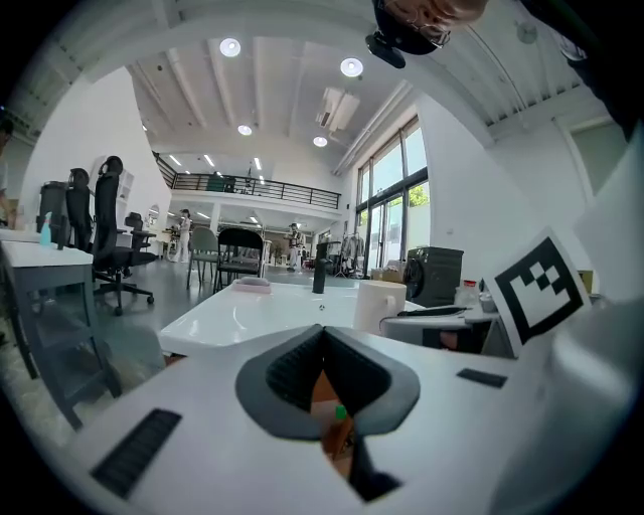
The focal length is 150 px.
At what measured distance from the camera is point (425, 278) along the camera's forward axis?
1.42m

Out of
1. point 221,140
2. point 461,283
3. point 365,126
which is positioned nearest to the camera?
point 461,283

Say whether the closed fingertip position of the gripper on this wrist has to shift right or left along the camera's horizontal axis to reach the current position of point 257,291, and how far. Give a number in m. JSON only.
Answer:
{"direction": "left", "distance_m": 0.189}

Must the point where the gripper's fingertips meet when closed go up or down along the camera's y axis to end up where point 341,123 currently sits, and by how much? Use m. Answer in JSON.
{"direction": "up", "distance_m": 4.406}

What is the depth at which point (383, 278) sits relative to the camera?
2.55m

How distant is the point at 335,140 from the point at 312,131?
99.9 centimetres

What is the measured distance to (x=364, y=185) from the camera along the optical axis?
521.5 cm

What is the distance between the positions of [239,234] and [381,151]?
5.16m

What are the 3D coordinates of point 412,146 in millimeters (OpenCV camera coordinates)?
(2273, -2743, 3009)

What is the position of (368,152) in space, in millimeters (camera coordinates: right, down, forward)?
(1624, -3558, 4551)

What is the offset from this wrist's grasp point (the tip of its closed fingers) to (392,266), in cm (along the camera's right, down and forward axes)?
(138.5, 16.9, 269.9)

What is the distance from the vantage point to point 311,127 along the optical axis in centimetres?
463.9

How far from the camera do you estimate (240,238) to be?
1.30 m

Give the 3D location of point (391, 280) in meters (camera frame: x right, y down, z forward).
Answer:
(1.249, 0.455, 2.544)

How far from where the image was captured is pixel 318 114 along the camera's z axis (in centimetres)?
383.4

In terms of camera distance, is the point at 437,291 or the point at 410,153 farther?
the point at 410,153

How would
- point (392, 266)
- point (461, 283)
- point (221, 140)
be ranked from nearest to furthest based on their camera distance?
1. point (461, 283)
2. point (392, 266)
3. point (221, 140)

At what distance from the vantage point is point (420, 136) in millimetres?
2734

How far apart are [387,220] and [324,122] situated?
3.50 m

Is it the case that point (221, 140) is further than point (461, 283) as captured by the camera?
Yes

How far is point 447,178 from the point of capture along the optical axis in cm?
192.2

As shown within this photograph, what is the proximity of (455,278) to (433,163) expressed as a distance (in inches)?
85.24

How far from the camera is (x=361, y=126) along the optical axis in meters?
4.10

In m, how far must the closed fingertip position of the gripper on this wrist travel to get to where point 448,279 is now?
1.88

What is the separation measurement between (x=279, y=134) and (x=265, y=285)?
7.09 metres

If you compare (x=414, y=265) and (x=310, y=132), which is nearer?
(x=414, y=265)

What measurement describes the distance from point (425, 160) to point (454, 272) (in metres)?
2.75
